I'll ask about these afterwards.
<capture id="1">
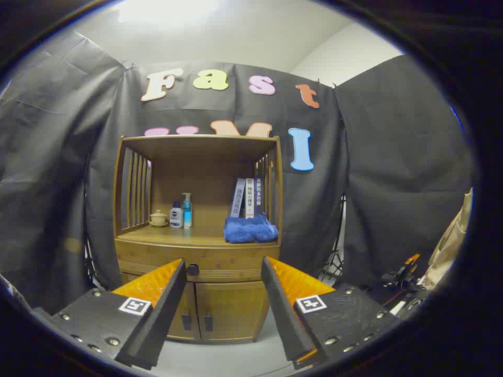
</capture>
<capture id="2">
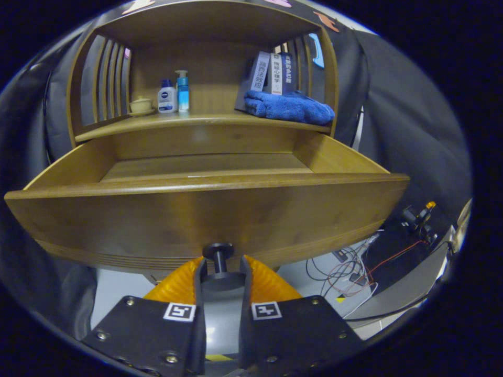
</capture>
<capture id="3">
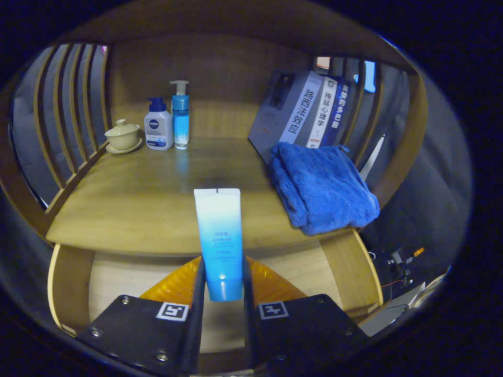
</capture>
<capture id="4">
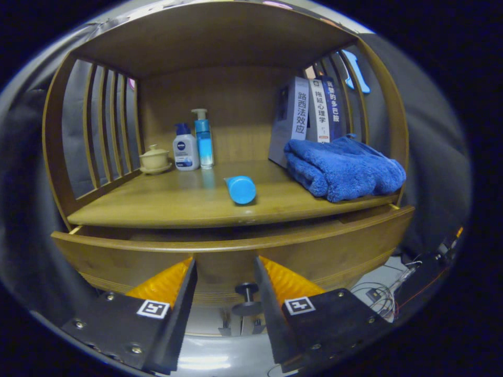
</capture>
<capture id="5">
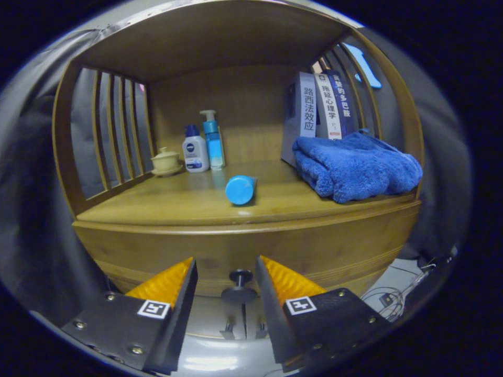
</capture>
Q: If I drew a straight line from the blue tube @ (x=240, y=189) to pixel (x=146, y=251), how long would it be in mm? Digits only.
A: 143
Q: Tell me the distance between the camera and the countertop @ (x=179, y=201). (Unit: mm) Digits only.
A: 220
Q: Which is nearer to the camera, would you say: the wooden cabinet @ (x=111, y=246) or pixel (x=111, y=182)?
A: wooden cabinet @ (x=111, y=246)
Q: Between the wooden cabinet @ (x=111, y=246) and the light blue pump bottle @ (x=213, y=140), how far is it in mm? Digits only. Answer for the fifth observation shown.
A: 352
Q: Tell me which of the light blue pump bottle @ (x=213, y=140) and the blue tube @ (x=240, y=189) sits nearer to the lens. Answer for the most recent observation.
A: blue tube
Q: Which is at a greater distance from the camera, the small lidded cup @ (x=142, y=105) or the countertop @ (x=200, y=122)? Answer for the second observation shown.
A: small lidded cup
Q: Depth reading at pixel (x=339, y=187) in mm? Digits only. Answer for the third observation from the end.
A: 247
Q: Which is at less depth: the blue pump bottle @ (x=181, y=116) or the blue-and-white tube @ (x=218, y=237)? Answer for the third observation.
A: blue-and-white tube
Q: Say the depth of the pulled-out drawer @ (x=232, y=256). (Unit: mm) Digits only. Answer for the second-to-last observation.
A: 130
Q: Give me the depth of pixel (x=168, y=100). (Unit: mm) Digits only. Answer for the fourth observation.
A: 415
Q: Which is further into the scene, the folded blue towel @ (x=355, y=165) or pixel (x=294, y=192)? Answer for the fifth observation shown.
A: pixel (x=294, y=192)
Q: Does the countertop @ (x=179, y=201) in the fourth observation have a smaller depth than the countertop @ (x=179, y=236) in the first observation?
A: Yes
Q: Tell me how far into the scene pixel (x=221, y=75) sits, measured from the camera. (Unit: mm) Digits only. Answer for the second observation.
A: 500
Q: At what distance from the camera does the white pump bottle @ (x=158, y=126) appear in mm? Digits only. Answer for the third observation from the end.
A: 301
